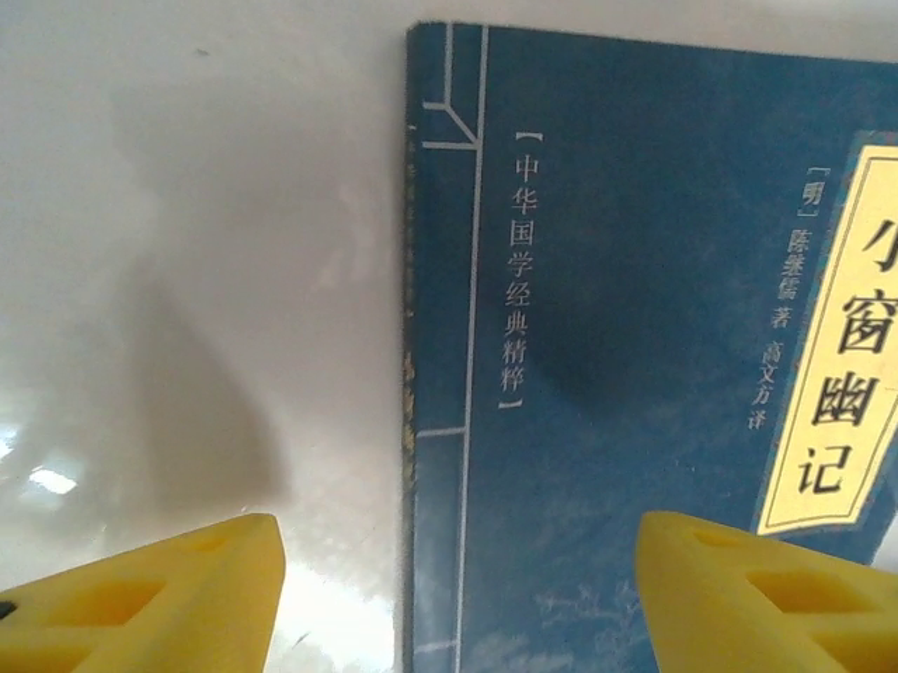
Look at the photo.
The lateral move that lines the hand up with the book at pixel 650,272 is 1.4 in to the right.
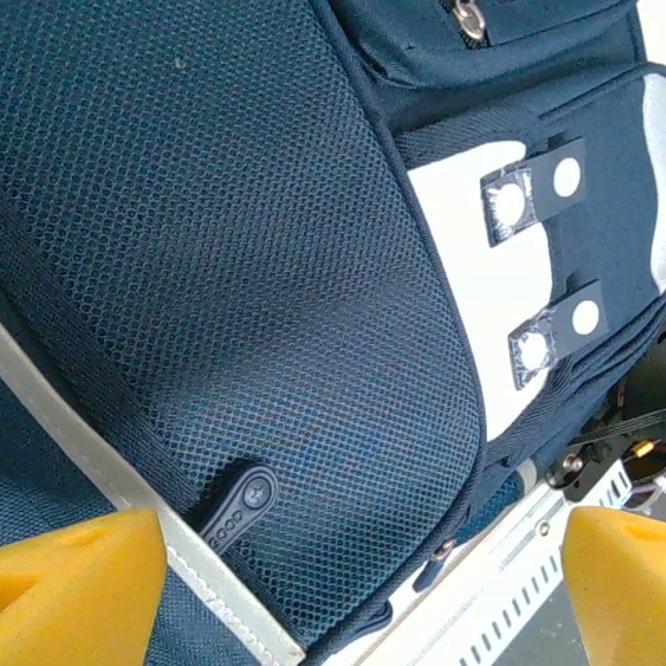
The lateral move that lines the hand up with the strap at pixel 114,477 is 2.0 in to the left.
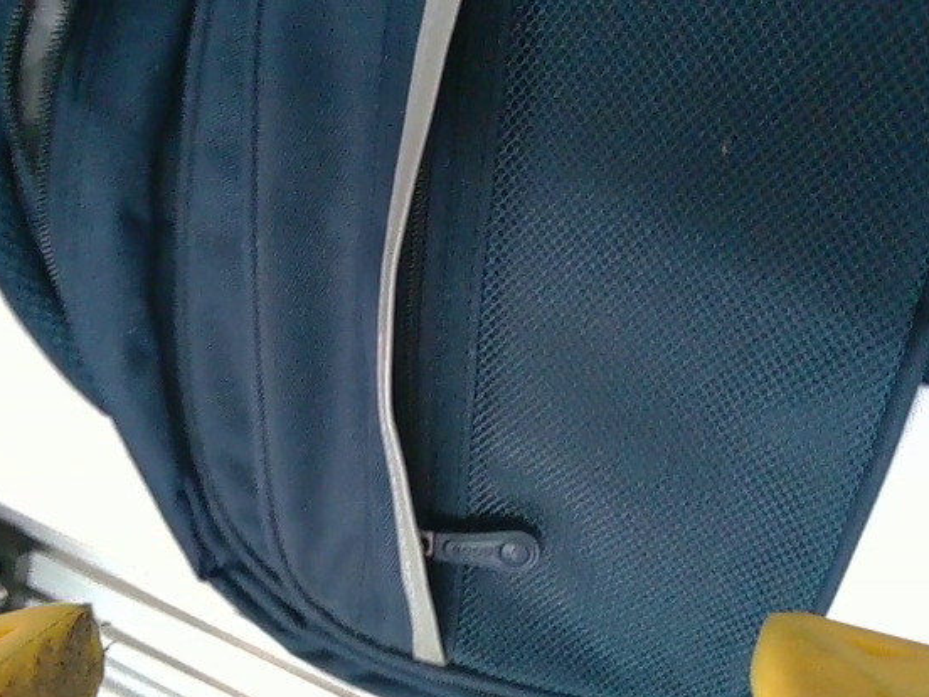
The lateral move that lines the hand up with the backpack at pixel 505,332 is 0.7 in to the right.
